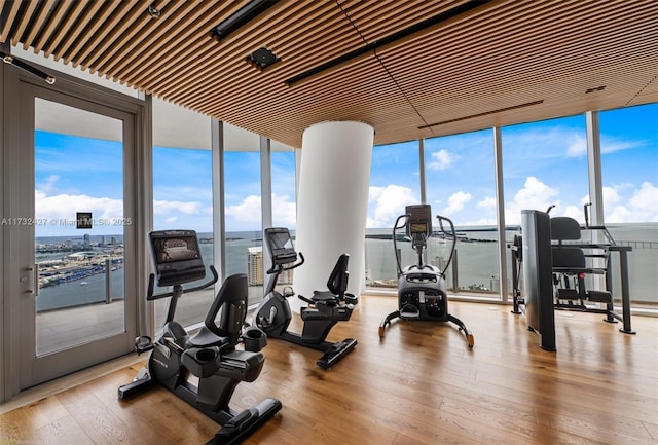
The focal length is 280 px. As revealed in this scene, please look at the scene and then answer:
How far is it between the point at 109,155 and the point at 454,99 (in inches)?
174

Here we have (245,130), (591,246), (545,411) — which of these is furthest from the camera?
(245,130)

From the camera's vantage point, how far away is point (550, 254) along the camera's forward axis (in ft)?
10.7

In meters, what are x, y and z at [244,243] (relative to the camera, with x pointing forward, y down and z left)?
(5.25, 0.38, 1.57)

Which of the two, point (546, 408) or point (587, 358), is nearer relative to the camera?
point (546, 408)

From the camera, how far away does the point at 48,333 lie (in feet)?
9.25

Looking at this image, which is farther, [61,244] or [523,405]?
[61,244]

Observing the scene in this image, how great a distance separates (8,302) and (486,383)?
170 inches

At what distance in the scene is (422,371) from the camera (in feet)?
9.20

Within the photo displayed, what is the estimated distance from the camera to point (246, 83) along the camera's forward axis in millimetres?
3396

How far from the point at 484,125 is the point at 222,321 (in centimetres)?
528

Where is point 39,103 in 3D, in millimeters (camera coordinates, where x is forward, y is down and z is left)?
(2801, -1175, 2851)

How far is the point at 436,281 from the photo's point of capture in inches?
160

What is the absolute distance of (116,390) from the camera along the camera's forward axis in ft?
8.46

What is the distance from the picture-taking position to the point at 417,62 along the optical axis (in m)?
3.00

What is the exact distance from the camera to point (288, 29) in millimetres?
2506

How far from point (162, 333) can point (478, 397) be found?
107 inches

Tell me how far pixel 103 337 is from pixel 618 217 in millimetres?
7422

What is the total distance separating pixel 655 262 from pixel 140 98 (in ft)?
25.6

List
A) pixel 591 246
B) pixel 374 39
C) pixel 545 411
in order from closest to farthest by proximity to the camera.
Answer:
pixel 545 411, pixel 374 39, pixel 591 246

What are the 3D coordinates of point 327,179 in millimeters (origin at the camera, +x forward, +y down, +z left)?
(4715, -716, 26)

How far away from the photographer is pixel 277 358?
10.4 feet
